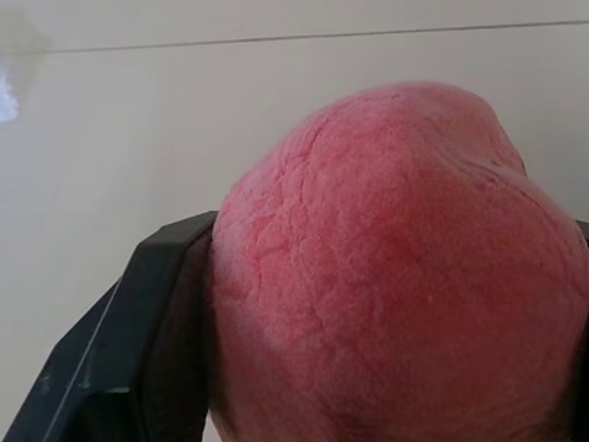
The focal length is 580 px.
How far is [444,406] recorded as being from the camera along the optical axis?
62 mm

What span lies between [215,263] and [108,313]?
0.050ft

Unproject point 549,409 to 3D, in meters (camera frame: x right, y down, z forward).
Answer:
(0.030, 0.022, 0.067)

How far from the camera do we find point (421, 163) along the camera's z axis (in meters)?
0.067

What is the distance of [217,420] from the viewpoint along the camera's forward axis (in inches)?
3.29

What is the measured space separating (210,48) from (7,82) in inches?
3.09

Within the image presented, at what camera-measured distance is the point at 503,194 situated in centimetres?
6.8

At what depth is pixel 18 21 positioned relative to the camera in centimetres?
23.7

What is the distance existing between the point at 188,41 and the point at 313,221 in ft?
0.512

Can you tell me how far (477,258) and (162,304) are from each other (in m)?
0.037

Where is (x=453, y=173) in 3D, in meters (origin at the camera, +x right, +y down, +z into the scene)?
(0.019, -0.006, 0.067)

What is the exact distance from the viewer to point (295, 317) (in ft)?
0.215

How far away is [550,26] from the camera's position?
0.169m

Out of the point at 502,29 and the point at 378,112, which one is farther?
the point at 502,29

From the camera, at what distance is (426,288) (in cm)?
6.2

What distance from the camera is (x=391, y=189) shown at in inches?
2.56

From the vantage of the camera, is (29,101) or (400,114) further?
(29,101)

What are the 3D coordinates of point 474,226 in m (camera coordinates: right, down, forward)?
(0.020, 0.001, 0.064)

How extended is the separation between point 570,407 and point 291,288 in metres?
0.038

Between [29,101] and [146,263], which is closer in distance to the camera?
[146,263]
